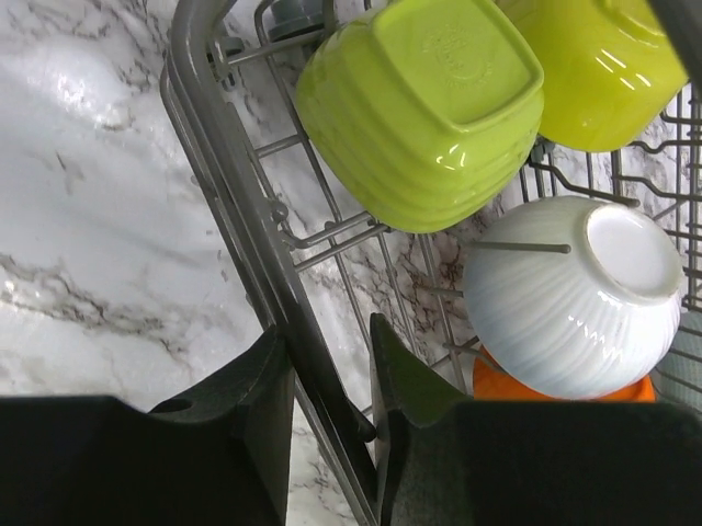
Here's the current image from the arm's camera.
[request] In this photo, does the lime-green bowl near (x=422, y=104) lie less than 220 mm from the point the shot was taken from?
[reply] Yes
[request] Which has more distance from the camera: the spot at pixel (x=668, y=147) or the spot at pixel (x=674, y=469)?
[reply] spot at pixel (x=668, y=147)
[request] Measure how far the lime-green bowl near (x=422, y=104) and the spot at pixel (x=452, y=274) are from each other. I need it in mm. Leave out the unit.
[reply] 197
[request] Identify whichever of the spot at pixel (x=452, y=274) and the spot at pixel (x=34, y=132) lies farther from the camera.
[reply] spot at pixel (x=452, y=274)
[request] Quick one: the spot at pixel (x=12, y=238) or the spot at pixel (x=235, y=290), which is farther out from the camera?
[reply] spot at pixel (x=235, y=290)
[request] depth of the spot at pixel (x=661, y=250)
I need it in mm. Leave out the unit.
[reply] 210
